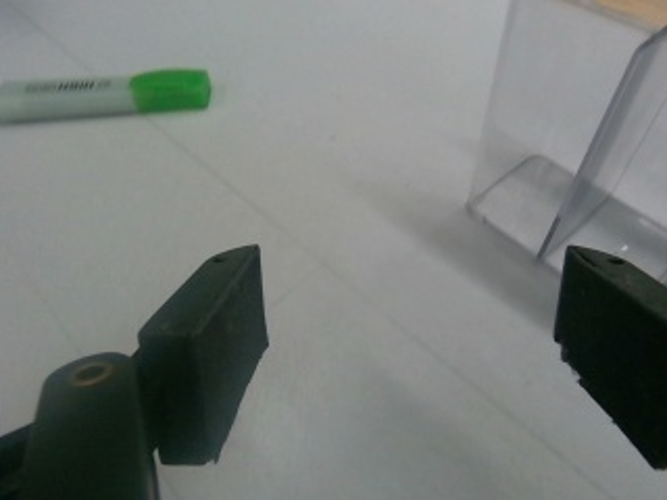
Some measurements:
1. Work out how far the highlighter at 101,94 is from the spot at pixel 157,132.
Approximately 38 millimetres
